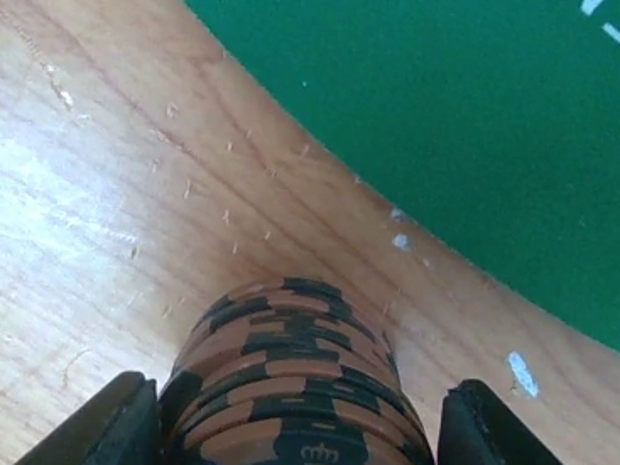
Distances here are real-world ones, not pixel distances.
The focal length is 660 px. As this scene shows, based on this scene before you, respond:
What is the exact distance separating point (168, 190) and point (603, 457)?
0.098 meters

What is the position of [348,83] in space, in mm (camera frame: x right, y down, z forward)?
(6, -24, 107)

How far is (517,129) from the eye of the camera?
110 millimetres

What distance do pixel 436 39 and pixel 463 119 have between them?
0.014 meters

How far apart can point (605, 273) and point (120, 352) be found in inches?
3.48

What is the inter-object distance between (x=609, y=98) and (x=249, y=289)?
0.225ft

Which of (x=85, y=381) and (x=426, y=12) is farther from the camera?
(x=85, y=381)

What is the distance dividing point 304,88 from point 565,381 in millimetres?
73

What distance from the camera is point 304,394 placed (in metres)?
0.084

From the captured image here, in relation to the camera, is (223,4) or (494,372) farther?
(494,372)

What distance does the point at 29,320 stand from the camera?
121 mm

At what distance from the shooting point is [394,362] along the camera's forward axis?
11.6cm

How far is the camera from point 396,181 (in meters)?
0.112

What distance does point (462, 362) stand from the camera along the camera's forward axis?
0.410 ft

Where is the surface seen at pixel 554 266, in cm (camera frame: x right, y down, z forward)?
(4.3, 0.6, 11.7)

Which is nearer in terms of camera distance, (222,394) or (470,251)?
(222,394)

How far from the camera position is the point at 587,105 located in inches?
4.27

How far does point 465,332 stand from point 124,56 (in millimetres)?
77

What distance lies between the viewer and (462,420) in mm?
79

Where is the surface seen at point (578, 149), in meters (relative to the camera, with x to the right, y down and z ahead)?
(0.045, -0.014, 0.111)

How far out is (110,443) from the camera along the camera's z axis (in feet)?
0.230
